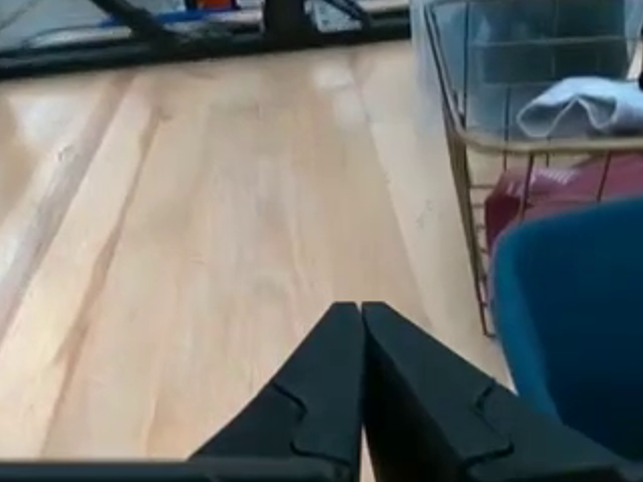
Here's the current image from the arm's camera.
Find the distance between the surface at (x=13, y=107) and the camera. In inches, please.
I'd estimate 26 inches.
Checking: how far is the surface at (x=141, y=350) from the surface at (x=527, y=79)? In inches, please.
Roughly 13 inches.
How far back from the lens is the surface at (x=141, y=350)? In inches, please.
The camera is 14 inches from the surface at (x=141, y=350).
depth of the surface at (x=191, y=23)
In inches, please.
I'd say 31 inches.
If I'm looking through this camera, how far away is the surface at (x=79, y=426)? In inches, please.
Looks like 12 inches.
